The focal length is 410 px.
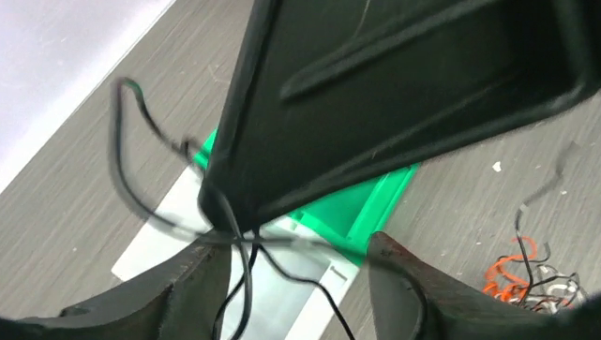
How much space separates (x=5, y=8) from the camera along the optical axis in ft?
1.55

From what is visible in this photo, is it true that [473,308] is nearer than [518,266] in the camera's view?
Yes

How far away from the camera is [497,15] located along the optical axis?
73 millimetres

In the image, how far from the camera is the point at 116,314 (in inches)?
2.78

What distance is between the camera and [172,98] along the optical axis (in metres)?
0.54

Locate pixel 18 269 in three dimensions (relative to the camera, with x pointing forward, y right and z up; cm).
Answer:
(47.0, -33.2, -11.7)

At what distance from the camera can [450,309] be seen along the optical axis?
0.07 meters

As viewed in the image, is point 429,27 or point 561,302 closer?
point 429,27

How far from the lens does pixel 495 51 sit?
75mm

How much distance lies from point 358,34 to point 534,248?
0.36 meters

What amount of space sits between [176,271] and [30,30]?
53.8 centimetres

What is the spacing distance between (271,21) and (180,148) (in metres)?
0.45

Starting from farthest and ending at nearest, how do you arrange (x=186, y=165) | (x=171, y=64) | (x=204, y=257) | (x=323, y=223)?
(x=171, y=64)
(x=186, y=165)
(x=323, y=223)
(x=204, y=257)

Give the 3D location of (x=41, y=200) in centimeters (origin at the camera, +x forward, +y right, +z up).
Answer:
(50.8, -32.6, -3.9)

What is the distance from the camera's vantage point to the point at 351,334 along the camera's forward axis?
1.183ft

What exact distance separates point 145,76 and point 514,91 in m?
0.57

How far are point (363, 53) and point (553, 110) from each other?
0.04 metres

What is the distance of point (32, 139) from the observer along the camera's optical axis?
550mm

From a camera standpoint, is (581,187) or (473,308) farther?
(581,187)

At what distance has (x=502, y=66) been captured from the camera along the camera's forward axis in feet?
0.25

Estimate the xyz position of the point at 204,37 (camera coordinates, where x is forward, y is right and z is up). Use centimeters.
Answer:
(57.6, -13.4, 18.5)

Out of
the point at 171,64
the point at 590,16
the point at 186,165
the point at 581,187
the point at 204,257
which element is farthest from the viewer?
the point at 171,64

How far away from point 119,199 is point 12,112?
0.19 meters
